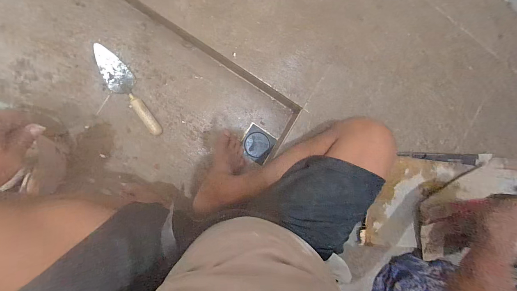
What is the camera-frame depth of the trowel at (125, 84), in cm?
65.8
